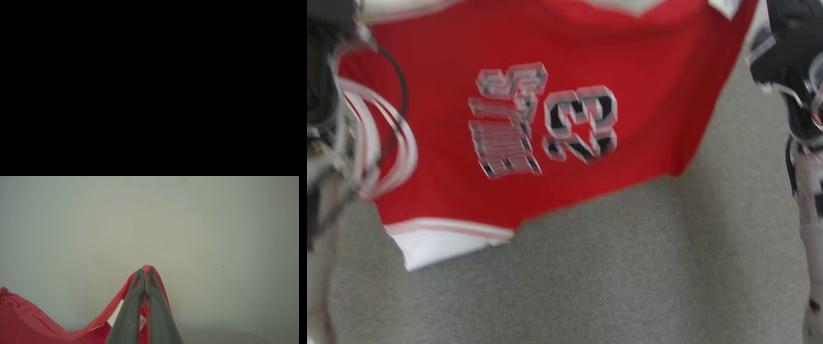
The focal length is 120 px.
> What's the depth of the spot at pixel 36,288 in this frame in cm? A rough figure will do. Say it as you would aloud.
Fifty-seven centimetres
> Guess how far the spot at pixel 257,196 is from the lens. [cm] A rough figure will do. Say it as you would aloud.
Thirty-one centimetres
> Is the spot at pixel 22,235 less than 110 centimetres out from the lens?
Yes
